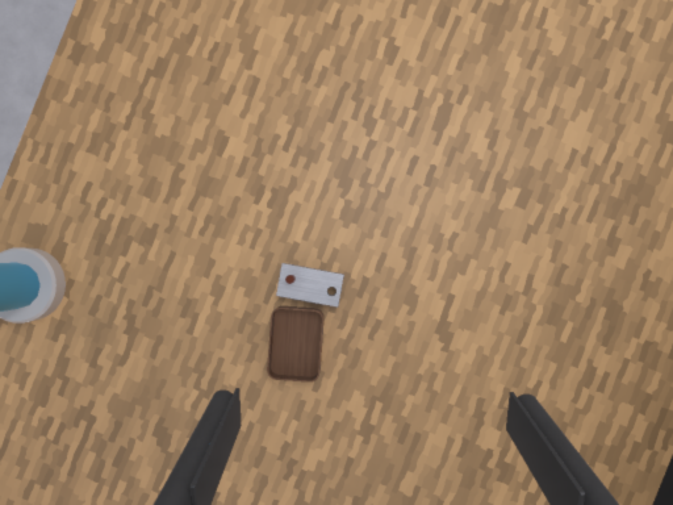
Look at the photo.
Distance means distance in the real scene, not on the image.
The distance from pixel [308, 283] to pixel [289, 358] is 10 centimetres.
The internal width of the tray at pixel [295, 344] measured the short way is 6 centimetres.
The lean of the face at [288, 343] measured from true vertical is 90 deg.
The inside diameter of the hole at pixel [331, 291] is 1 centimetre.
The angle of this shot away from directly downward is 1 deg.
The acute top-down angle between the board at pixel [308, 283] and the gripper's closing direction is 10 deg.
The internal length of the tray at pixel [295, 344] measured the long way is 8 centimetres.
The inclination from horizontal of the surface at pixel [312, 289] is 0 deg.
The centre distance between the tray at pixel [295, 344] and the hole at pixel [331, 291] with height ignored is 8 centimetres.
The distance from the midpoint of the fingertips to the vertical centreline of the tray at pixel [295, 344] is 9 centimetres.
